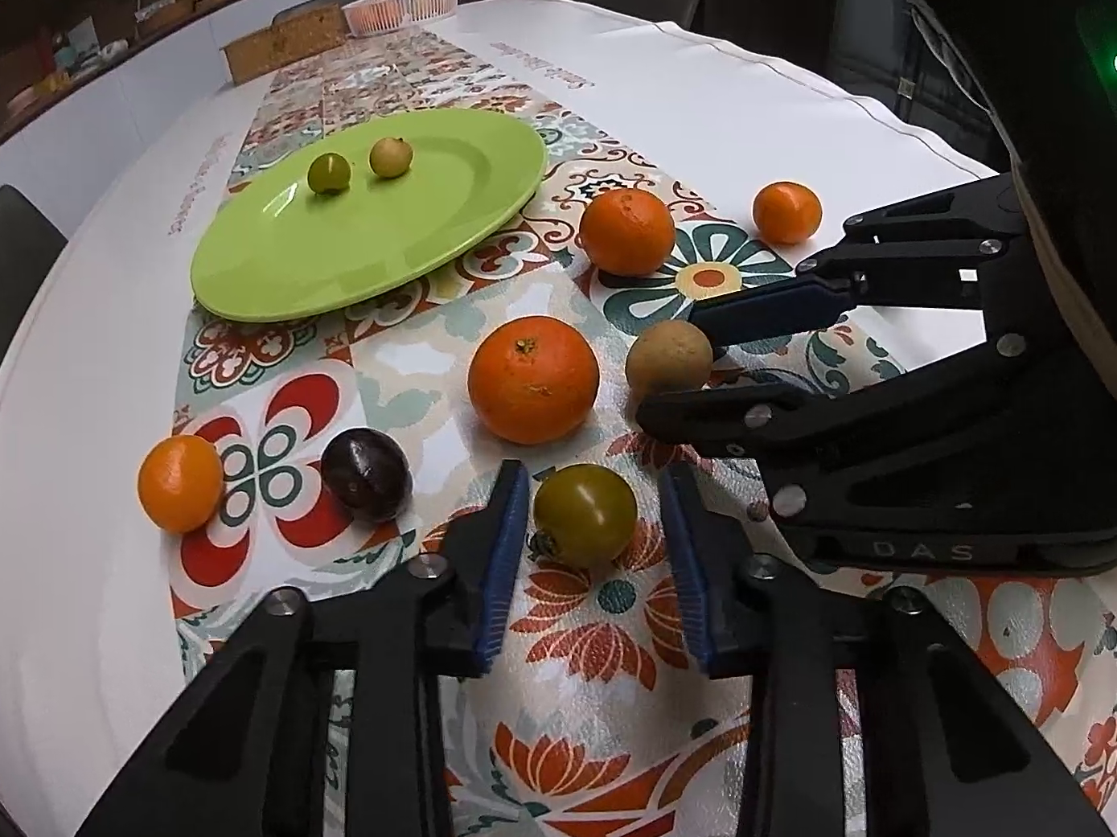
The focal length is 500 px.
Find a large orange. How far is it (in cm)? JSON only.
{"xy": [534, 373], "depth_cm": 13.8}
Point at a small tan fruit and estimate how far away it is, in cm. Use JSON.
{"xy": [672, 355], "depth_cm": 15.1}
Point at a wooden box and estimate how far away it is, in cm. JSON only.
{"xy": [319, 29], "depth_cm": 71.7}
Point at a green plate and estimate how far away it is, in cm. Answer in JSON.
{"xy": [284, 253], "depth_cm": 23.3}
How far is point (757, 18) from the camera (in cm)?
183.5
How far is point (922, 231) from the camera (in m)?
0.12
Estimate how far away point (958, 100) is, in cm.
89.8
